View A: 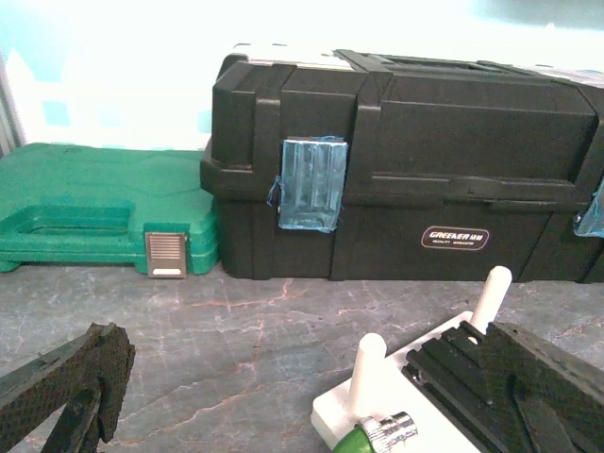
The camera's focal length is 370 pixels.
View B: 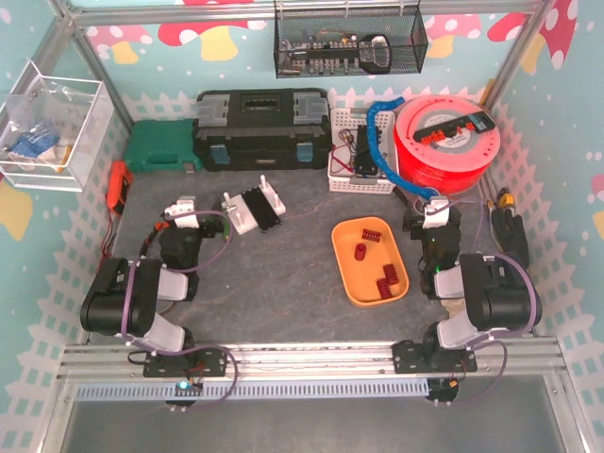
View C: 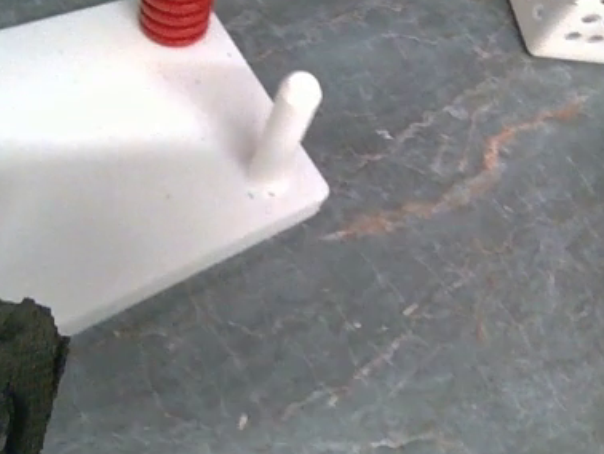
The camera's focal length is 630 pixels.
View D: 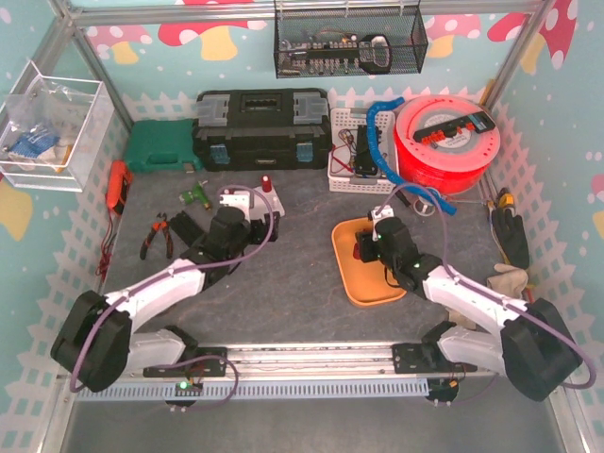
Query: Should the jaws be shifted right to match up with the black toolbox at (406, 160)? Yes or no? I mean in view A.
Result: yes
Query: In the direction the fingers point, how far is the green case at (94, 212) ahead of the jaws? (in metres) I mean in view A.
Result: 0.232 m ahead.
